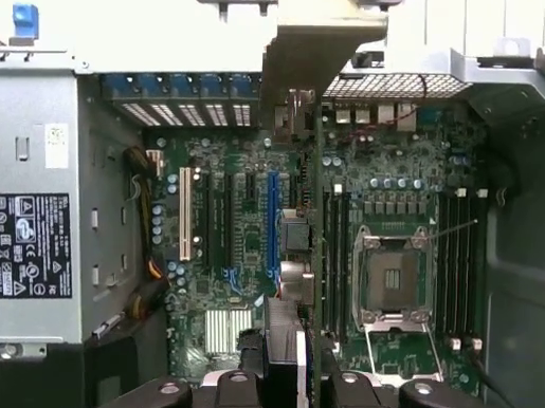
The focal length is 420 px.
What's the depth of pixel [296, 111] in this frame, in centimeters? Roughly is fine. about 12 centimeters
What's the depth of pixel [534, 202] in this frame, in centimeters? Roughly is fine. about 34 centimeters
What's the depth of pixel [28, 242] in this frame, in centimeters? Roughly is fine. about 25 centimeters
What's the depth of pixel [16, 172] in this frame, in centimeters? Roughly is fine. about 25 centimeters
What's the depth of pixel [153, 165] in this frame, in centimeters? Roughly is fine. about 34 centimeters
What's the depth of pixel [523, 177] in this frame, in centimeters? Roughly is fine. about 35 centimeters
